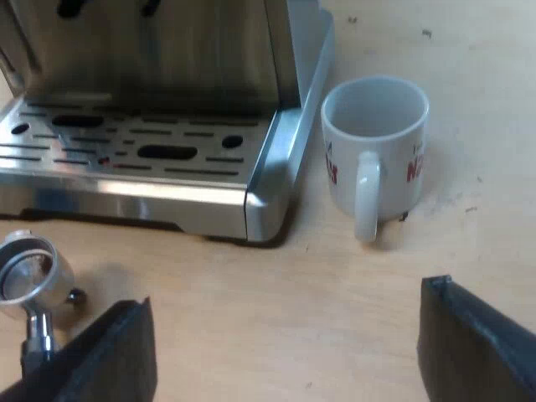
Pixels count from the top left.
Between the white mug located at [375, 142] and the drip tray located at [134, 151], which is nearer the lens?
the white mug
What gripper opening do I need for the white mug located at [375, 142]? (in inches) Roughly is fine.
3 inches
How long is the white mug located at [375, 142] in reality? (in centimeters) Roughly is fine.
12 centimeters
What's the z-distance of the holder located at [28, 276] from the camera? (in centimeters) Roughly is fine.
39 centimeters
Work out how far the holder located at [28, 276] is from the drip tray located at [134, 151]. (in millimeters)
137 millimeters
